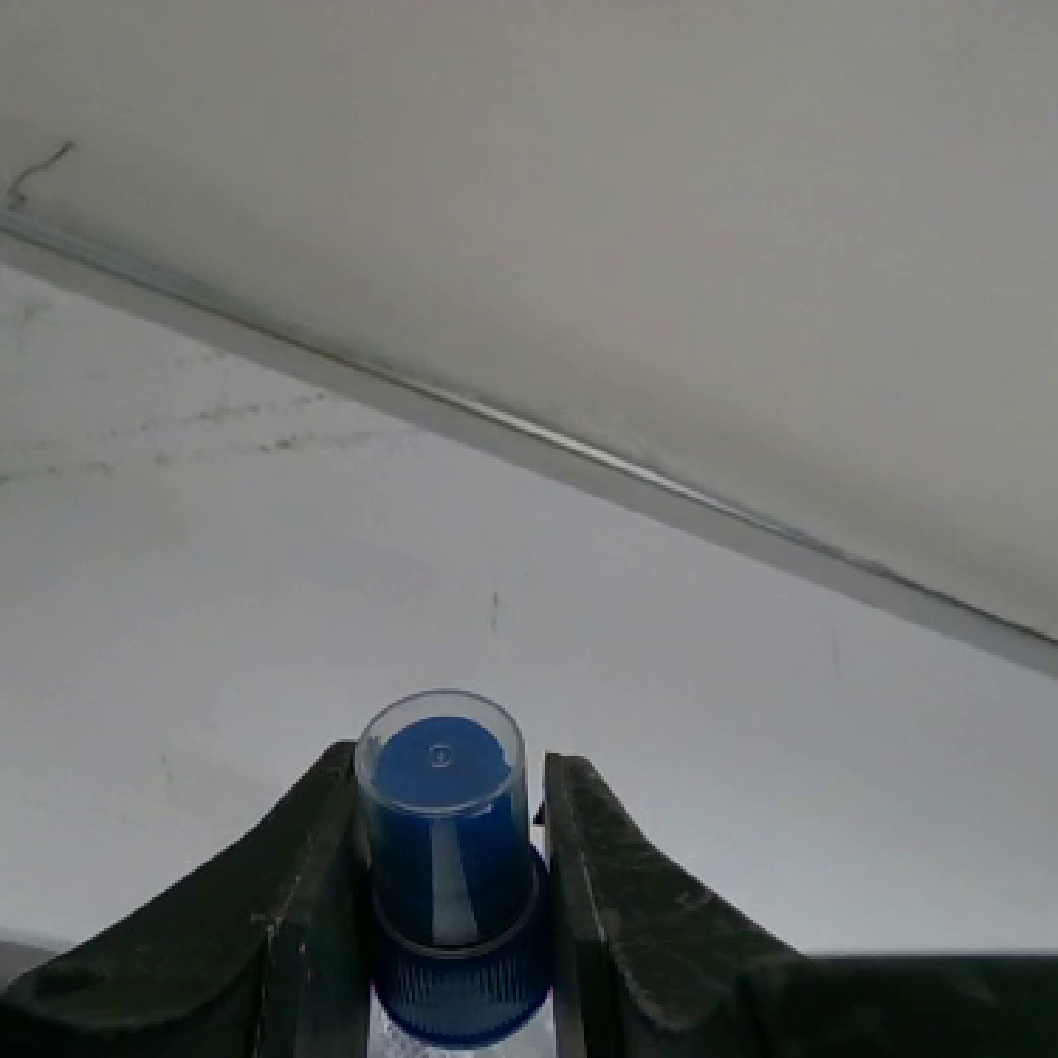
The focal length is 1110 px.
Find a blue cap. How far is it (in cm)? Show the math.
Position in the image: (438, 763)
Opposite edges: (439, 691), (470, 1045)
Size in the image = √((470 − 439)² + (1045 − 691)²) = 355 px
Actual size ≈ 4.0 cm
Depth = focal length × actual size / size in the image = 1110 × 4.0 / 355 = 12.5 cm
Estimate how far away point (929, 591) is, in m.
0.507
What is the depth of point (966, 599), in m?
0.511
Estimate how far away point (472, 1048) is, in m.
0.126
